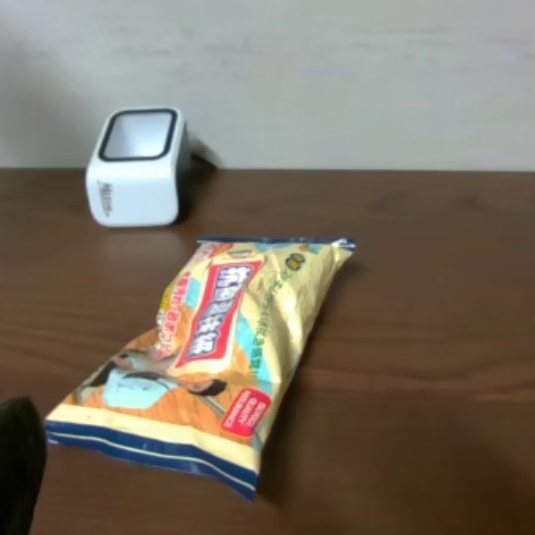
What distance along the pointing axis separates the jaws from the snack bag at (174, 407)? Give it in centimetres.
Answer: 12.6 centimetres
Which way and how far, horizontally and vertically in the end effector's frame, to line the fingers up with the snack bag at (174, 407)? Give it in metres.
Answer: 0.060 metres left and 0.107 metres down
